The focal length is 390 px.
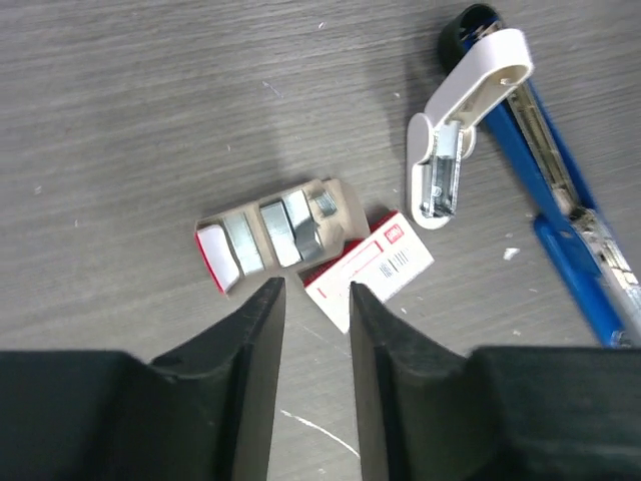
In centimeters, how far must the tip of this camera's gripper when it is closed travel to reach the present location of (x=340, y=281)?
7.1

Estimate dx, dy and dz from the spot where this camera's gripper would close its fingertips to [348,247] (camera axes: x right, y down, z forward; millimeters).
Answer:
(18, -14, 73)

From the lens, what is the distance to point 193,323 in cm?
22.2

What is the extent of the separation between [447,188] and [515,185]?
6.0 centimetres

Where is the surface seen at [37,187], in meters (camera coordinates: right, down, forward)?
(-0.136, -0.026, 0.186)

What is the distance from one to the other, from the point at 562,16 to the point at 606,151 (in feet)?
0.30

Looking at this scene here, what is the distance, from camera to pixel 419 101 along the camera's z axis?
220 mm

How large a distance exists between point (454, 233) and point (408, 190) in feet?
0.15

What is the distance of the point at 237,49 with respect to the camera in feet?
0.63

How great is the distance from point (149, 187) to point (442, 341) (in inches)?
8.13

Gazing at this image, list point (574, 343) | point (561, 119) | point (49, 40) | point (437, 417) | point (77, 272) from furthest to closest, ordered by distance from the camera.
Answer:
point (574, 343)
point (561, 119)
point (77, 272)
point (49, 40)
point (437, 417)

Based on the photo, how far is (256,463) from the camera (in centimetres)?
8.5

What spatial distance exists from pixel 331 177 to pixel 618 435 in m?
0.20

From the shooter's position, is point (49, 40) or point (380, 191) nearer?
point (49, 40)

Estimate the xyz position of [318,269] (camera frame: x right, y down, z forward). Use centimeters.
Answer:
(-0.1, 1.5, 22.6)

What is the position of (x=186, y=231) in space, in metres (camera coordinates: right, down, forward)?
(-0.071, -0.005, 0.209)

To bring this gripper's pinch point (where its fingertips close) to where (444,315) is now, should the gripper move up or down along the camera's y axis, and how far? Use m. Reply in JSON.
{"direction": "down", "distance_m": 0.032}

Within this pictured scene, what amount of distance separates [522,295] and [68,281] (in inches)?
11.09

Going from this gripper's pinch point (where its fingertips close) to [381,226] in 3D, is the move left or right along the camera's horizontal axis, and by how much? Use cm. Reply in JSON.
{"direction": "right", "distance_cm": 3.5}

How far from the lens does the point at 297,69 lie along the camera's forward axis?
0.20m

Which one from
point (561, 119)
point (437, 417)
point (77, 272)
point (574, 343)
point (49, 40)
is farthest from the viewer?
point (574, 343)

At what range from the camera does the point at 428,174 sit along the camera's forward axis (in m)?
0.22

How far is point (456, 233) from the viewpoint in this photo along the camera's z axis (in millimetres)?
248

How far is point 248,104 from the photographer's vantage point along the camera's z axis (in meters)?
0.20

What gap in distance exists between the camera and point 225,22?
187 millimetres

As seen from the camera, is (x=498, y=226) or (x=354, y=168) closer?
(x=354, y=168)
